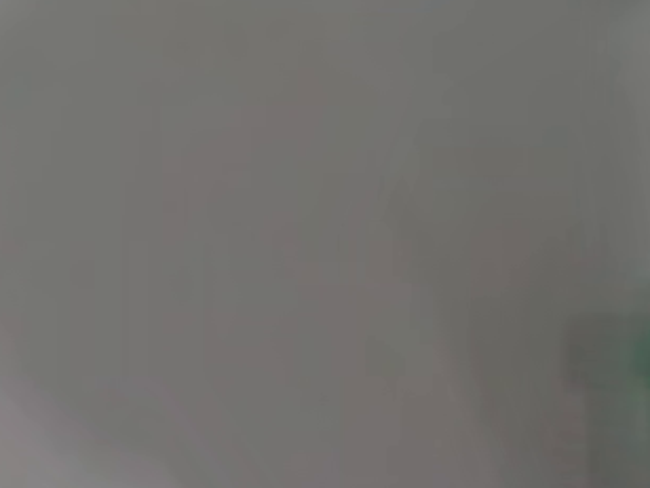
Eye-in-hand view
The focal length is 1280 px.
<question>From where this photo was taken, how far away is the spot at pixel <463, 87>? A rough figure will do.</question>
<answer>About 16 centimetres</answer>
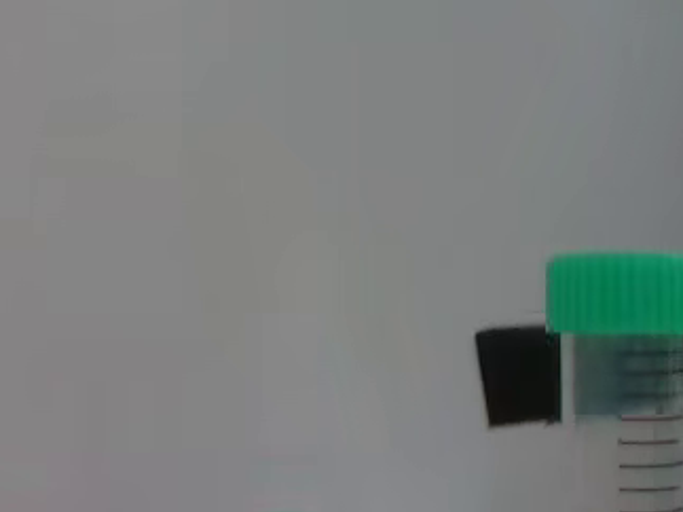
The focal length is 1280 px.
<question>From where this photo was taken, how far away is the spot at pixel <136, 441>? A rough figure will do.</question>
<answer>About 50 centimetres</answer>
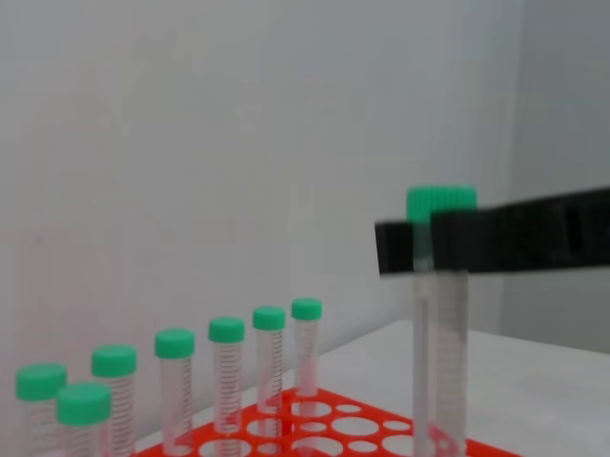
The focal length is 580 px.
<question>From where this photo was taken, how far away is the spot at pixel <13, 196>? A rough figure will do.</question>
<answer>About 35 centimetres</answer>
